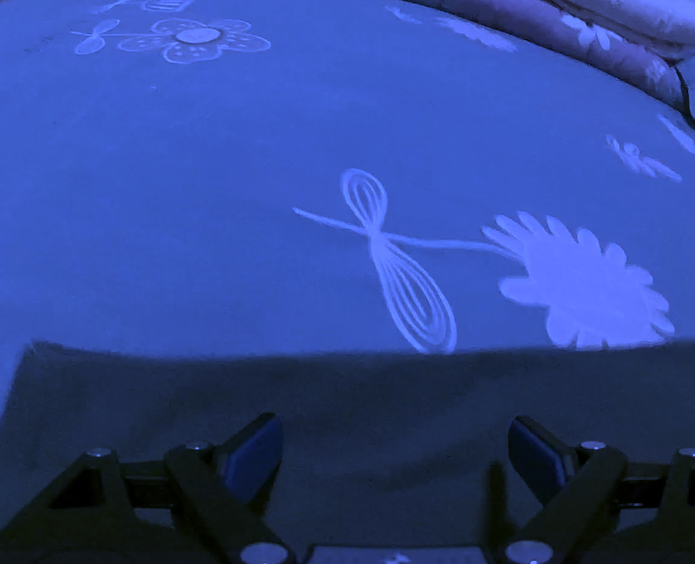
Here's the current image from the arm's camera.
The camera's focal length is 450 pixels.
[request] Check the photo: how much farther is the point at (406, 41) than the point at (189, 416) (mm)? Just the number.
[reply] 383
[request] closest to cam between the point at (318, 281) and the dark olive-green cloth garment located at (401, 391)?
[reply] dark olive-green cloth garment located at (401, 391)
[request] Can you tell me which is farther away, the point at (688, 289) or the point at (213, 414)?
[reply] point at (688, 289)
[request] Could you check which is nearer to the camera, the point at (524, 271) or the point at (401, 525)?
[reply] point at (401, 525)
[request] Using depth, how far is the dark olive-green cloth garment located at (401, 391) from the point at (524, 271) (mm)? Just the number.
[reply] 123
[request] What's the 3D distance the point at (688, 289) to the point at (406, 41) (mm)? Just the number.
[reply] 457
